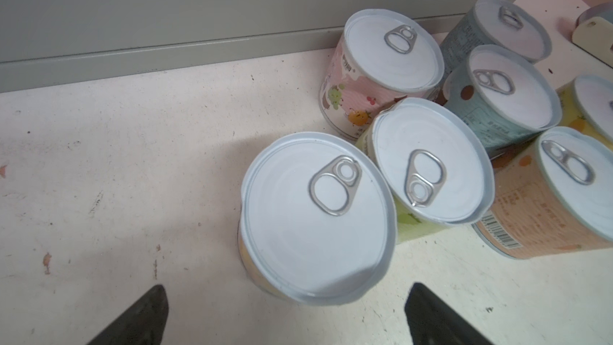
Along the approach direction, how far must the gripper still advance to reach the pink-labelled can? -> That'd be 11.4 cm.
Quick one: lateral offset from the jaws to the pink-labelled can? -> Roughly 7.1 cm to the right for the pink-labelled can.
